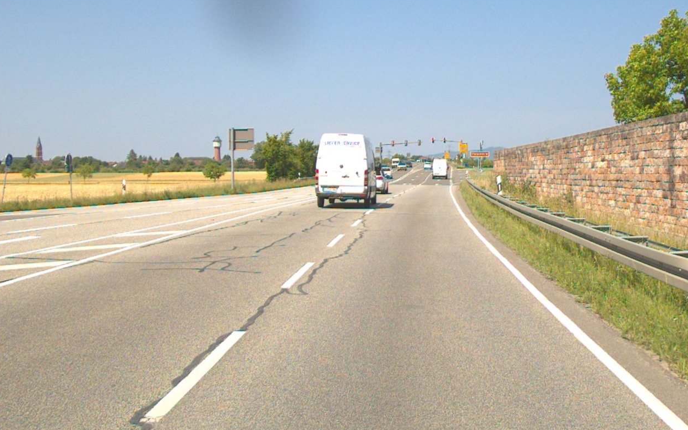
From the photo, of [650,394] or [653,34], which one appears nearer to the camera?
[650,394]

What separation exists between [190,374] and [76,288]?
512 centimetres

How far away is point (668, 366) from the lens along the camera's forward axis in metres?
7.00

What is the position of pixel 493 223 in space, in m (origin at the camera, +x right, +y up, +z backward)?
(4.04, -0.23, -23.85)

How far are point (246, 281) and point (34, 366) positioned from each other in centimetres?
525

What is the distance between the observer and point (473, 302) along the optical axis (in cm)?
1029

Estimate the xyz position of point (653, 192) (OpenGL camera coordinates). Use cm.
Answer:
(631, 42, -1773)

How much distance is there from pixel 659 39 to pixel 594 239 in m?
11.1

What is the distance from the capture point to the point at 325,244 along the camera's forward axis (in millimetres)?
17712

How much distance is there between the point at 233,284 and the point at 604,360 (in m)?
5.77

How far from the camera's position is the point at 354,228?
2222 centimetres

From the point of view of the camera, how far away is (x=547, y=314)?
9.48m

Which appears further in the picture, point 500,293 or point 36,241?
point 36,241

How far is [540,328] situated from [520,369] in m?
1.80

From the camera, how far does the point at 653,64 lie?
20.9m

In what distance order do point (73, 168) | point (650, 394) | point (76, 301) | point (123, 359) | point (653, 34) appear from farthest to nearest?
point (73, 168) → point (653, 34) → point (76, 301) → point (123, 359) → point (650, 394)

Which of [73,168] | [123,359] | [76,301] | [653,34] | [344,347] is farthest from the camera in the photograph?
[73,168]

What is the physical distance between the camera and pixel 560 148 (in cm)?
2781

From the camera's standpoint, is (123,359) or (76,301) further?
(76,301)

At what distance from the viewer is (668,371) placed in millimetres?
6712

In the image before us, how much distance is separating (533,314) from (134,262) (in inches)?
286

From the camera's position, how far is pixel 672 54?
20.8 metres

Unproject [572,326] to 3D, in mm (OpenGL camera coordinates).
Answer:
(2267, -1054, -8723)
